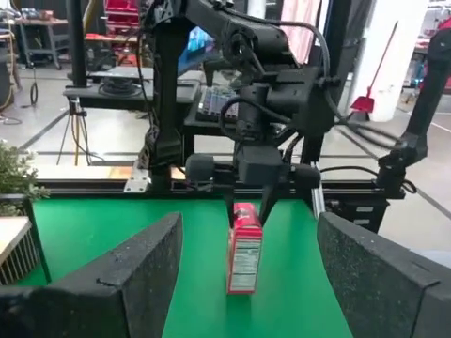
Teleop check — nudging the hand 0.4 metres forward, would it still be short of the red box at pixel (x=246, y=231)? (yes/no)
no

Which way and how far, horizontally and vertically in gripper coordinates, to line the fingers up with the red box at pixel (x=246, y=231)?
right: 0.021 metres, down: 0.168 metres

